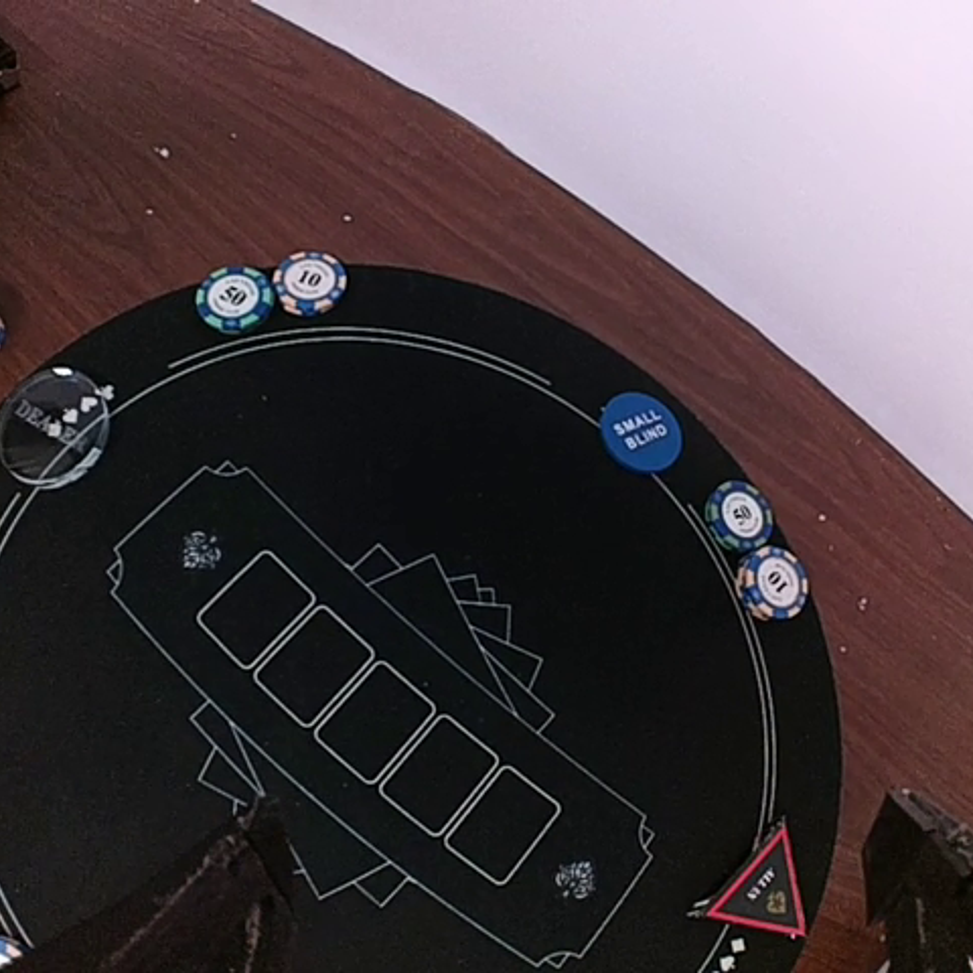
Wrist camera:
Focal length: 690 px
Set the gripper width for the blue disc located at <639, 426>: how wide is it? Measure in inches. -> About 1.9 in, judging by the image.
